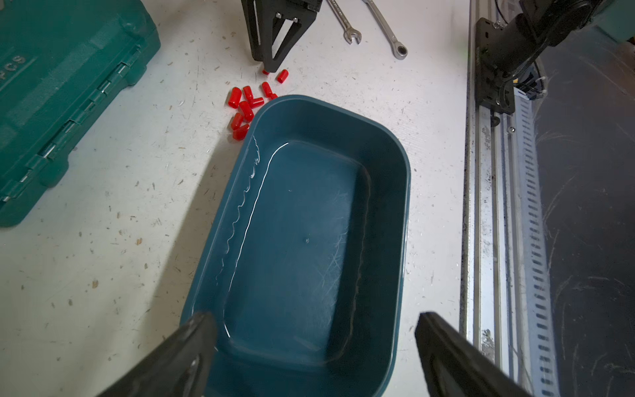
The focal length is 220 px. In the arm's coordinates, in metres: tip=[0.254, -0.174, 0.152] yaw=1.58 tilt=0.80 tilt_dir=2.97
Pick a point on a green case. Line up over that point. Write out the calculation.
Green case: pixel (78, 50)
Going straight down, the gripper lands at: (290, 295)
Gap right in the image ≈ -0.197 m
Gap up in the image ≈ 0.195 m
Image right, in the arm's axes = (cos(yaw), sin(yaw)) = (cos(1.58), sin(1.58)) = (-0.009, 1.000)
Image up, in the arm's axes = (-sin(yaw), cos(yaw)) = (-1.000, -0.009)
Move = gap right * image right + gap up * image up = -0.197 * (-0.009, 1.000) + 0.195 * (-1.000, -0.009) = (-0.193, -0.199) m
Goal = tip + move = (0.254, -0.174) + (-0.193, -0.199) = (0.061, -0.373) m
Distance to move = sqrt((-0.193)^2 + (-0.199)^2) = 0.277 m
Already lined up (within 0.02 m)? 0.277 >= 0.02, so no
